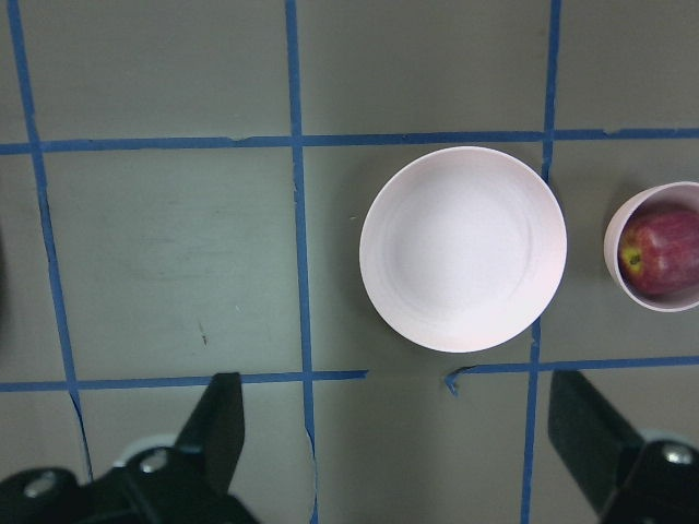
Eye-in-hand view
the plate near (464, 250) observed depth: 497 millimeters
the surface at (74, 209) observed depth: 474 millimeters
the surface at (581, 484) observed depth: 124 millimeters
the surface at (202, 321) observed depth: 504 millimeters
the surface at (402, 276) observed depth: 496 millimeters
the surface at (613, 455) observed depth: 109 millimeters
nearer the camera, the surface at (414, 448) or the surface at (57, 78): the surface at (57, 78)
